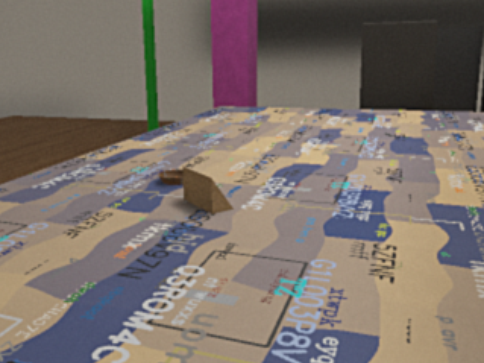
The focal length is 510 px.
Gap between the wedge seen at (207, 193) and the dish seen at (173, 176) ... 6 cm
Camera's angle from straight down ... 74 deg
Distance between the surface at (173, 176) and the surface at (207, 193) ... 17 cm
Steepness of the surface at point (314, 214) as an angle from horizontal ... 0 deg
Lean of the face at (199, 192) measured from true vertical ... 0 deg
